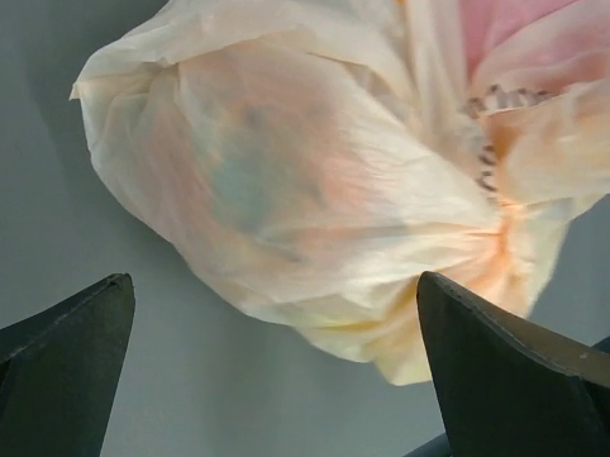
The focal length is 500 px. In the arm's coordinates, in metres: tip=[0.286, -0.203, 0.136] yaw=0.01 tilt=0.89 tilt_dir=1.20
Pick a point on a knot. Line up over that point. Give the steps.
Knot: at (497, 206)
Where the gripper would land: (226, 265)
Gap right in the image ~ 0.094 m
Gap up in the image ~ 0.021 m
Image right, in the arm's axes = (cos(yaw), sin(yaw)) = (cos(0.01), sin(0.01)) = (1.000, 0.010)
Image up, in the arm's axes = (-sin(yaw), cos(yaw)) = (-0.010, 1.000)
Move = gap right * image right + gap up * image up = 0.094 * (1.000, 0.010) + 0.021 * (-0.010, 1.000) = (0.094, 0.022) m
New position = tip + move = (0.286, -0.203) + (0.094, 0.022) = (0.380, -0.181) m
Length of the move = sqrt(0.094**2 + 0.022**2) = 0.097 m
Already lined up (within 0.02 m)? 0.097 >= 0.02, so no
